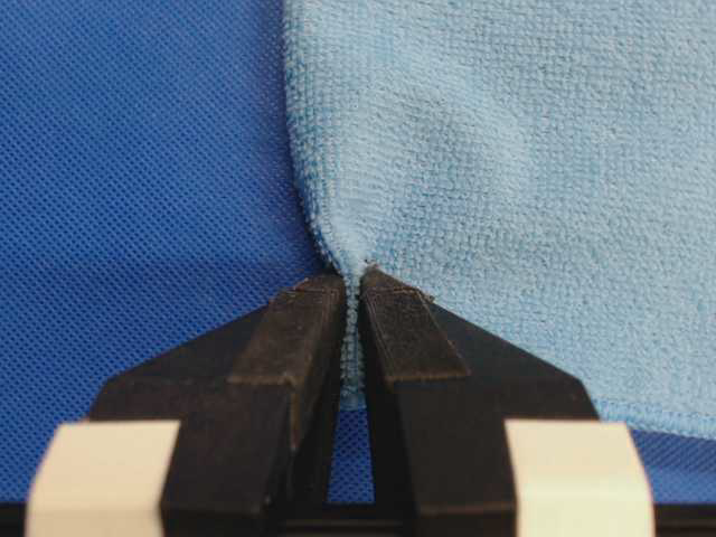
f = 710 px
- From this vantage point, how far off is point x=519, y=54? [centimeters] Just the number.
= 15.7
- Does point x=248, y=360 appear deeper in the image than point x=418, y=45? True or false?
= false
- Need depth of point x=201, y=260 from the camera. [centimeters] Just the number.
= 15.0
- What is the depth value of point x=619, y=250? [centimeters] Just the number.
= 15.3
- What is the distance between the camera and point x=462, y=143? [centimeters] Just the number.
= 15.0
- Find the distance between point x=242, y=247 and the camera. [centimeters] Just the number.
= 15.0
